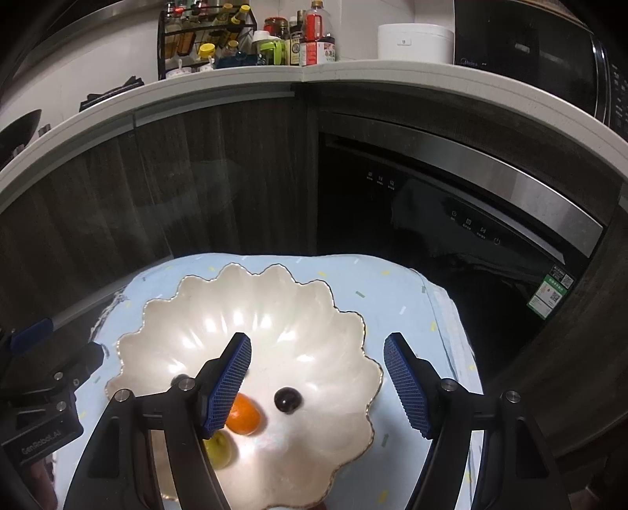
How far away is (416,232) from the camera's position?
1.380ft

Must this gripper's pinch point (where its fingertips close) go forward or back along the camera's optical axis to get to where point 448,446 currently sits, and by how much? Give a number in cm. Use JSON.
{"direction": "back", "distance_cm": 8.4}

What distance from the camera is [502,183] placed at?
240mm

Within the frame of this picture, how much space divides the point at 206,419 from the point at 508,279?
0.405 m

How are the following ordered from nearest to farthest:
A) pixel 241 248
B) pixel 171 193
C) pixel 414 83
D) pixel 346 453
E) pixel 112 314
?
pixel 346 453 → pixel 414 83 → pixel 112 314 → pixel 171 193 → pixel 241 248

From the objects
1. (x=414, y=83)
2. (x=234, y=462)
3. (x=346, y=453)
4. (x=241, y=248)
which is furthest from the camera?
(x=241, y=248)

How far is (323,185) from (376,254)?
22.1cm

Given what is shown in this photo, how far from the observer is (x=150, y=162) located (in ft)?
1.172

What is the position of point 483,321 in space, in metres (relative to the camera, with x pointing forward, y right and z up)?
(0.356, 0.304, -0.094)

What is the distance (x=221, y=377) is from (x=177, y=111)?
0.489 meters

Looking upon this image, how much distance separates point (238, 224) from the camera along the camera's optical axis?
0.582m

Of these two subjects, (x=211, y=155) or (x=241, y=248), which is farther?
(x=241, y=248)

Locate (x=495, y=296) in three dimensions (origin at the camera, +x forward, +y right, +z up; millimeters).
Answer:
(320, 298, -44)

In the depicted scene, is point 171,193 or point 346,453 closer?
point 346,453

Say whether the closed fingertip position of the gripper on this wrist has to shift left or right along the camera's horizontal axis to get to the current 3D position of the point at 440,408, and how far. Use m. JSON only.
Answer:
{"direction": "right", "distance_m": 0.040}

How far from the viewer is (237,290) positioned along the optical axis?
0.300 m

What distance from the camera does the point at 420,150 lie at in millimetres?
330

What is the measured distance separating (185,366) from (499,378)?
54.8 cm

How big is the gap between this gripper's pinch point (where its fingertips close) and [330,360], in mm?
137

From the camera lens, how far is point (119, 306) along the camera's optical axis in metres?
0.312

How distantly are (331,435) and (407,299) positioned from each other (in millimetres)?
220

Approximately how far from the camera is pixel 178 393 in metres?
0.064

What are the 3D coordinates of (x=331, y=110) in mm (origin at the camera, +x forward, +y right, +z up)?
(442, 33, 350)

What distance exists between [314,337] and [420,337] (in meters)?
0.141

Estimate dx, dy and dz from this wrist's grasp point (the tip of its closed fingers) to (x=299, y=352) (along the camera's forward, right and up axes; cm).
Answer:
(14.5, -2.2, -6.1)

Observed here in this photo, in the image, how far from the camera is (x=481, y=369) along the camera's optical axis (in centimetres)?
38.6

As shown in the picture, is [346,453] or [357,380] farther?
[357,380]
